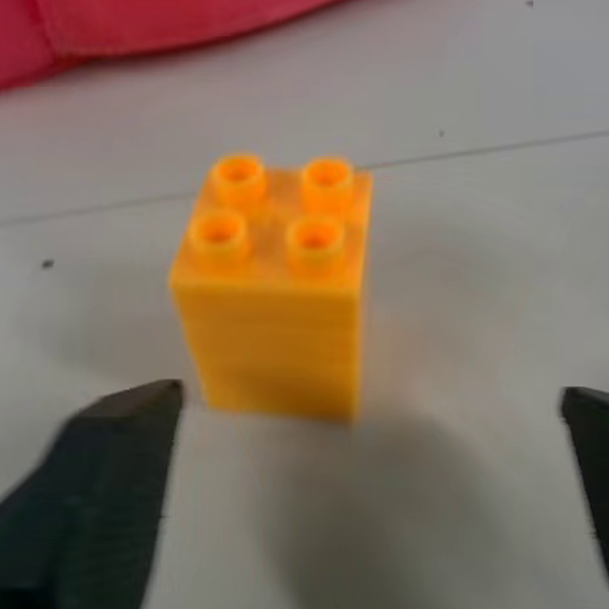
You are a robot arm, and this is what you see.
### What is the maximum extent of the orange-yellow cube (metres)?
About 0.051 meters.

